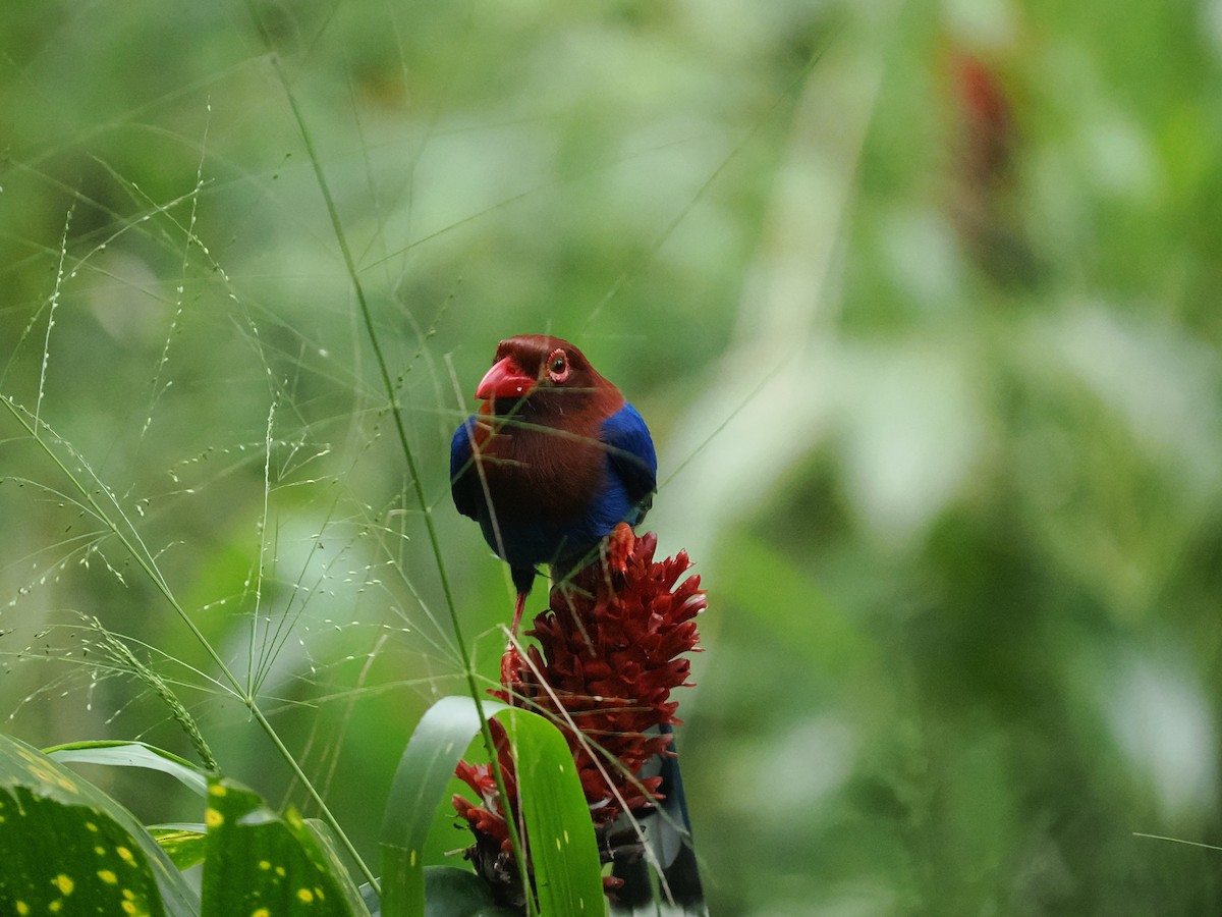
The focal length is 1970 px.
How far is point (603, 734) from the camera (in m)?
0.875
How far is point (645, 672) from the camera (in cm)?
89.3
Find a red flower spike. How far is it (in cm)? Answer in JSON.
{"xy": [593, 690], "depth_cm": 88.4}
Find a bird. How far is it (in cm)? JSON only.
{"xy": [550, 461], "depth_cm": 98.1}
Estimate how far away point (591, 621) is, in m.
0.902
